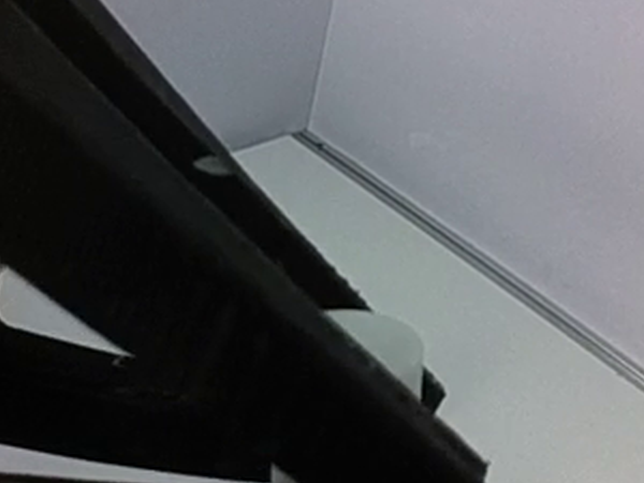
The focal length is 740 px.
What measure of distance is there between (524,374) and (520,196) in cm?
19.9

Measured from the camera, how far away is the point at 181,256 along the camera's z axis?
52 millimetres

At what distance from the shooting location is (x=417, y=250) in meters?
0.76

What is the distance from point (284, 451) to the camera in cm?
6.0

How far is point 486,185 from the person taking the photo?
773mm

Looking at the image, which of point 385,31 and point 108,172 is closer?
point 108,172

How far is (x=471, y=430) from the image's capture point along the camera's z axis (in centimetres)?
57.5

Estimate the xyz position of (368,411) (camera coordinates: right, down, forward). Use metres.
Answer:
(0.004, 0.014, 0.062)

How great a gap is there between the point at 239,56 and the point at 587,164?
0.39m

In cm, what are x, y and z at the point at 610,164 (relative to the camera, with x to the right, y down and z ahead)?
(27.1, -7.2, 65.6)

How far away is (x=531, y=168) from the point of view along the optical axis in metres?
0.72

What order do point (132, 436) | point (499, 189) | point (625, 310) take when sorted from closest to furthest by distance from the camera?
point (132, 436) → point (625, 310) → point (499, 189)

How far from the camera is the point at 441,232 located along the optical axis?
80.6 centimetres

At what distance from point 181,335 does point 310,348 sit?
0.41 inches

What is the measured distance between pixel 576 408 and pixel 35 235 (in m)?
0.63

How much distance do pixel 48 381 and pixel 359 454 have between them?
0.05 m

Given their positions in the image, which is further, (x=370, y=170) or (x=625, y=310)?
(x=370, y=170)

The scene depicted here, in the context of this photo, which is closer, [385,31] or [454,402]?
[454,402]

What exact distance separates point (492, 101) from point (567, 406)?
31.6 centimetres

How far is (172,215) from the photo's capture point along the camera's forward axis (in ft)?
0.17

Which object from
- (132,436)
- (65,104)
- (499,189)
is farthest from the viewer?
(499,189)

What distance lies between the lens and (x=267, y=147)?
0.87 m

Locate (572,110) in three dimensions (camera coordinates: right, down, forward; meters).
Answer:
(0.239, -0.125, 0.672)
